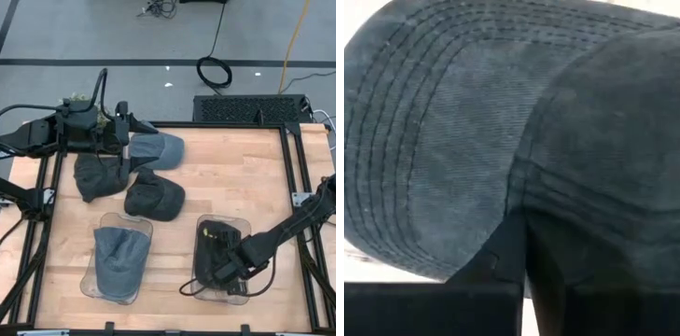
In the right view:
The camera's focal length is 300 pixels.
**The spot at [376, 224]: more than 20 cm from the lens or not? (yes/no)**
No.

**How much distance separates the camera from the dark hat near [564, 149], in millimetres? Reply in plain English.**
Measured from the camera, the dark hat near [564, 149] is 97 mm away.

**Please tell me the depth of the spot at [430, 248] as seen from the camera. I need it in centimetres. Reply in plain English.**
The estimated depth of the spot at [430, 248] from the camera is 11.6 cm.

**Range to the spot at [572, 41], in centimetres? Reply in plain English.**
The estimated depth of the spot at [572, 41] from the camera is 10.5 cm.

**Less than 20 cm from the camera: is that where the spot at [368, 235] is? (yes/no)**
Yes.

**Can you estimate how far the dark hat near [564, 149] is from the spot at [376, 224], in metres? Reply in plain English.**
The estimated distance from the dark hat near [564, 149] to the spot at [376, 224] is 0.078 m.

